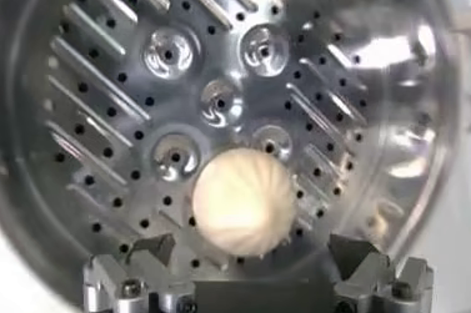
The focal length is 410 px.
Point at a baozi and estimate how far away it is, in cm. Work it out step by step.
Location: (244, 202)
Opposite edges: (221, 250), (268, 155)
Apparent size = sqrt((268 - 221)**2 + (250 - 155)**2) = 106 px
Physical size ~ 7.2 cm
Distance = focal length * physical size / apparent size = 410 * 7.2 / 106 = 27.8 cm
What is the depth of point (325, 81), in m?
0.326
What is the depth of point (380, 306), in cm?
15.2
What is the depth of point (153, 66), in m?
0.283
